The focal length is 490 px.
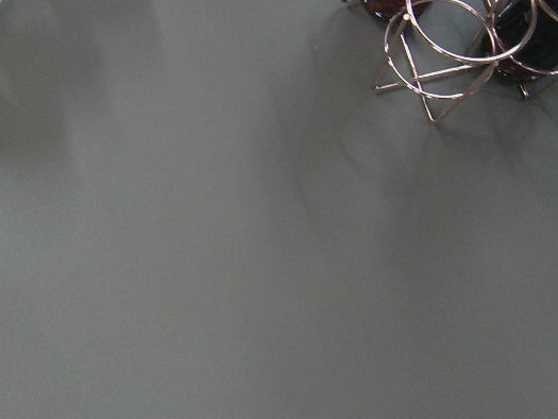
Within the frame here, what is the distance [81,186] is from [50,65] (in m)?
0.12

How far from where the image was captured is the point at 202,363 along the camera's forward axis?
15.09 inches

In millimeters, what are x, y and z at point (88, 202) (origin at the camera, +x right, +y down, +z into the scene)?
(-157, -6, 405)

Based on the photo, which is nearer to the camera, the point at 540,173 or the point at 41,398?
the point at 41,398

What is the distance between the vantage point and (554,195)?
424mm

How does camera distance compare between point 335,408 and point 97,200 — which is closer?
point 335,408

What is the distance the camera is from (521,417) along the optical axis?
1.265ft

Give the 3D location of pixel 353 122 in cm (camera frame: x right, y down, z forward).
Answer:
(6.5, -7.5, 42.9)

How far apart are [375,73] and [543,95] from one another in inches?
5.95

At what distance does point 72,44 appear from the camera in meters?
0.43

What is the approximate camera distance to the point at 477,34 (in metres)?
0.44

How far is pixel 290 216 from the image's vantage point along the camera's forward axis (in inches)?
16.15

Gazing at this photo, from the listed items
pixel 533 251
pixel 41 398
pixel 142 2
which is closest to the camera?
pixel 41 398

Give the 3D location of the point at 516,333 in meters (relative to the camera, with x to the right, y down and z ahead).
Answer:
(0.189, 0.099, 0.399)

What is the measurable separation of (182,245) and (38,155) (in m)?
0.14

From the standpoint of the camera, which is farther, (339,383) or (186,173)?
(186,173)

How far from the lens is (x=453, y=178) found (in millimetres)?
423

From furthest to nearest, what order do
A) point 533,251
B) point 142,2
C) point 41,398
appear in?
point 142,2
point 533,251
point 41,398

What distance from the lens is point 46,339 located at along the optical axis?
0.38 meters

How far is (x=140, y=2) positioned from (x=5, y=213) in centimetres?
21.9

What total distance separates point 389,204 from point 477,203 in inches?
2.95

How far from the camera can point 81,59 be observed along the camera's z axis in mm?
431

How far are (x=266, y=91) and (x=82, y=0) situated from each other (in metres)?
0.19
